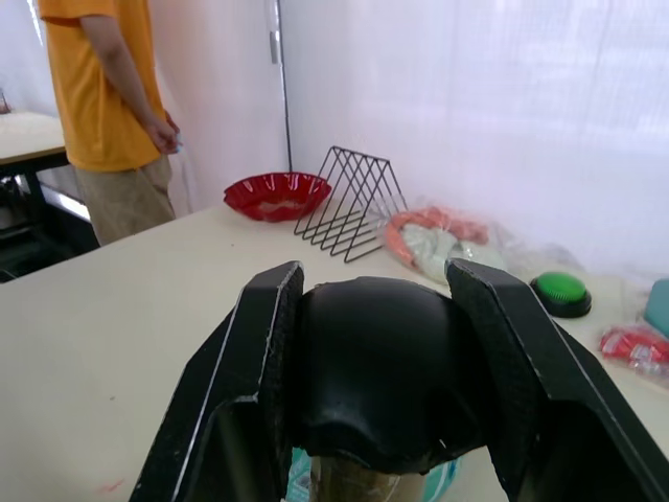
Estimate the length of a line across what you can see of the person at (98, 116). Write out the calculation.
True span ≈ 26.4 cm
Endpoints: (62, 125), (161, 101)
Span in pixels = sqrt((161 - 62)^2 + (125 - 101)^2) = 102 px
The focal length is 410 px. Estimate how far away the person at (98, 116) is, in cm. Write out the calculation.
Depth = focal length * true span / span in pixels = 410 * 26.4 / 102 = 106.1 cm
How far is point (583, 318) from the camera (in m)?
0.555
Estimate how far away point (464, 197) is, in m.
0.848
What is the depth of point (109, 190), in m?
1.110
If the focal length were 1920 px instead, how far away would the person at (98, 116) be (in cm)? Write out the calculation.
Depth = focal length * true span / span in pixels = 1920 * 26.4 / 102 = 496.9 cm
